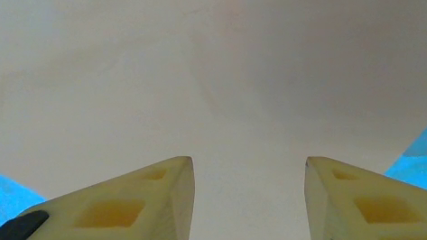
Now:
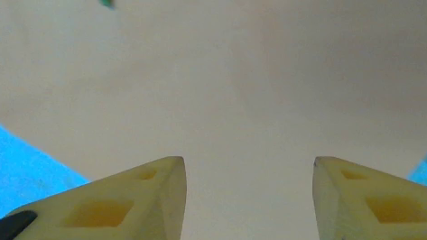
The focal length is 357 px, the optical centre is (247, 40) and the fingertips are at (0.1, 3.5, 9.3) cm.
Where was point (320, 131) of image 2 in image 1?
[290, 128]
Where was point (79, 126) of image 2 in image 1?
[15, 128]
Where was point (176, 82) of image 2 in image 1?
[125, 75]
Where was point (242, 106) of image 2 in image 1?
[204, 101]
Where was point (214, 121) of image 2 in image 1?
[172, 119]
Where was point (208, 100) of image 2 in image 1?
[165, 96]
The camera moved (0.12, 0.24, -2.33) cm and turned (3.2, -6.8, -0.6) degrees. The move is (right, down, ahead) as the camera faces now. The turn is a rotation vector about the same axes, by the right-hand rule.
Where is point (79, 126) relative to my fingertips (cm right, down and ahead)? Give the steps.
Match in image 1: (15, 128)
Lens distortion: too large to triangulate
Estimated depth ~ 24.6 cm
Right of the camera ~ -11.7 cm
Down from the camera ~ 6.1 cm
From the fingertips = (right, down, depth) - fingertips = (-11.7, 6.1, 24.6) - (0.1, 3.5, 9.3) = (-11.8, 2.6, 15.3) cm
Between the fingers? no
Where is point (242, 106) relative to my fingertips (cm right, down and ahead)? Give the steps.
Match in image 1: (204, 101)
Lens distortion: small, but the point shifts too little to triangulate reliably
Estimated depth ~ 19.2 cm
Right of the camera = (x - centre x) * depth / focal length = (242 - 247) * 19.2 / 357 = -0.3 cm
Down from the camera = (y - centre y) * depth / focal length = (106 - 40) * 19.2 / 357 = 3.5 cm
From the fingertips = (right, down, depth) - fingertips = (-0.3, 3.5, 19.2) - (0.1, 3.5, 9.3) = (-0.4, 0.0, 9.9) cm
Between the fingers? no
